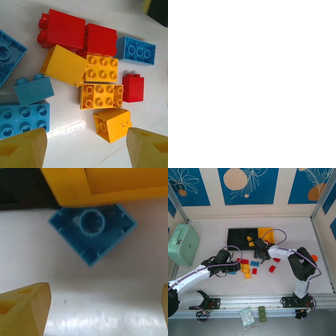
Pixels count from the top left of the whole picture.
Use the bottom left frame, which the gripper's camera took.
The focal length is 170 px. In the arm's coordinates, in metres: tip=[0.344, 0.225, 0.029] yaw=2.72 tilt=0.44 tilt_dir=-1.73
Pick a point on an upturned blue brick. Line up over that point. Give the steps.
Upturned blue brick: at (92, 231)
Going straight down, the gripper lands at: (109, 284)
Offset right in the image ≈ -0.009 m
Offset up in the image ≈ 0.033 m
Image right, in the arm's axes = (cos(yaw), sin(yaw)) = (cos(2.72), sin(2.72)) = (-0.912, 0.409)
Image up, in the arm's axes = (-sin(yaw), cos(yaw)) = (-0.409, -0.912)
Move = offset right × image right + offset up × image up = -0.009 × (-0.912, 0.409) + 0.033 × (-0.409, -0.912) = (-0.005, -0.034) m
Target = tip + move = (0.344, 0.225) + (-0.005, -0.034) = (0.339, 0.191) m
Distance to move = √((-0.005)² + (-0.034)²) = 0.034 m
Lined up before moving (within 0.02 m)? 0.034 ≥ 0.02, so no
